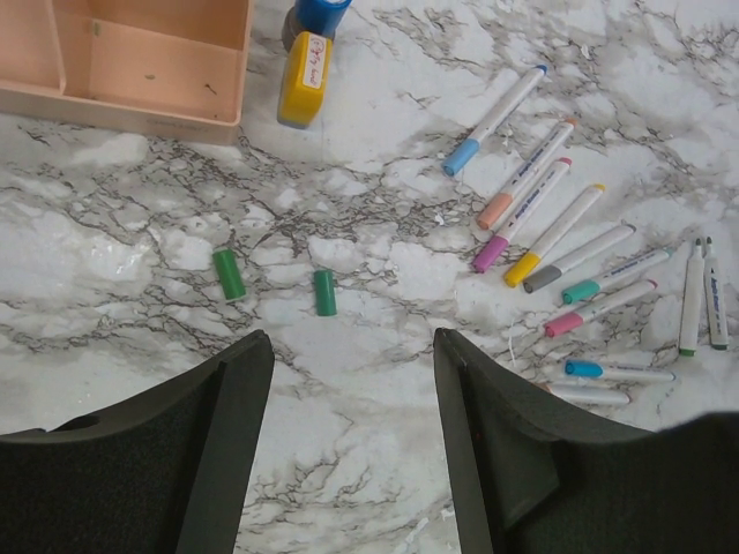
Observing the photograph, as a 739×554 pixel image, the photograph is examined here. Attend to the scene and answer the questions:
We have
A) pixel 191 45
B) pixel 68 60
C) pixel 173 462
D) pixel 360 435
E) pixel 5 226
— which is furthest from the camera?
pixel 360 435

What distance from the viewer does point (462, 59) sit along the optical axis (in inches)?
13.40

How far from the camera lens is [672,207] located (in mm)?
422

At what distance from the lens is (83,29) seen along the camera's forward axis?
0.237 meters

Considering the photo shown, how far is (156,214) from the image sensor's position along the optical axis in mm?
269

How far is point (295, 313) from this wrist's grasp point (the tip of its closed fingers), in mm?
157

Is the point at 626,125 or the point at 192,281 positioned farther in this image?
the point at 626,125

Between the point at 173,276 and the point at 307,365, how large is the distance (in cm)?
10.2

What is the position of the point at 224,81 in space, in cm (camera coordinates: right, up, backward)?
(-9.2, 12.5, -27.8)

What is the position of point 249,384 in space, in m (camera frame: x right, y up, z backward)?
(-0.033, -0.027, -0.122)

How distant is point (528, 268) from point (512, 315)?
0.040m

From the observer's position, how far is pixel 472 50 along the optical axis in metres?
0.343

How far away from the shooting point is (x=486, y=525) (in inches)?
3.37

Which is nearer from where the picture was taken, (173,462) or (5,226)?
(173,462)

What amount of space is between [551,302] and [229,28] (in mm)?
304

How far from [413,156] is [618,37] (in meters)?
0.235

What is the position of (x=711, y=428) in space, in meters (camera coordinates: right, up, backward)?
(0.026, -0.011, -0.035)

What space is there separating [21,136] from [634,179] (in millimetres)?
456

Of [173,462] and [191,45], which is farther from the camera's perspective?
[191,45]

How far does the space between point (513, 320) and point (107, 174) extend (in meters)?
0.298

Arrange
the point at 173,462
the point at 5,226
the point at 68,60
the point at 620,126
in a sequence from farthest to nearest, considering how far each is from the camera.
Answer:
the point at 620,126
the point at 5,226
the point at 68,60
the point at 173,462

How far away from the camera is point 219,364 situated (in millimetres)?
108

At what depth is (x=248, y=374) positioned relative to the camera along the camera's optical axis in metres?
0.121

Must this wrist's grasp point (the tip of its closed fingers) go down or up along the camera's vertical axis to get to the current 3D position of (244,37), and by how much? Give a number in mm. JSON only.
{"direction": "up", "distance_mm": 138}

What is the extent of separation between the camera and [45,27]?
0.737 ft

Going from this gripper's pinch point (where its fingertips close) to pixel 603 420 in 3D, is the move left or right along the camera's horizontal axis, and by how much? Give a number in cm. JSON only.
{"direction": "right", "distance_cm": 4.6}

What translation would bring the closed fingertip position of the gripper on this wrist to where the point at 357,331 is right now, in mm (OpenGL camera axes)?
(-4, -15, -166)
